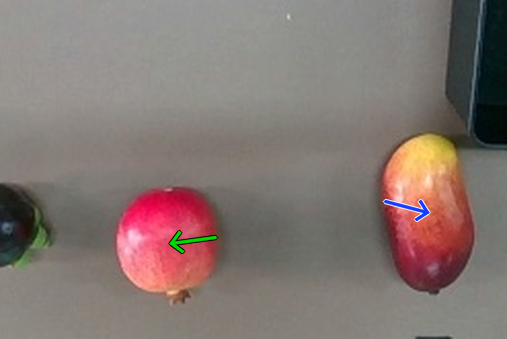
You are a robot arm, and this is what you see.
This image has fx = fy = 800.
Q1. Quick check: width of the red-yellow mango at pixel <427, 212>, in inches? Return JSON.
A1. {"estimate_in": 2.5}

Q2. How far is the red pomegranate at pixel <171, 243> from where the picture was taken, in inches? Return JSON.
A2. {"estimate_in": 22.6}

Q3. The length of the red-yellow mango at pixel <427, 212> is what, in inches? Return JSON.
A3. {"estimate_in": 4.4}

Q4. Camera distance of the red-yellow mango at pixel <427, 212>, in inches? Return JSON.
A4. {"estimate_in": 23.1}

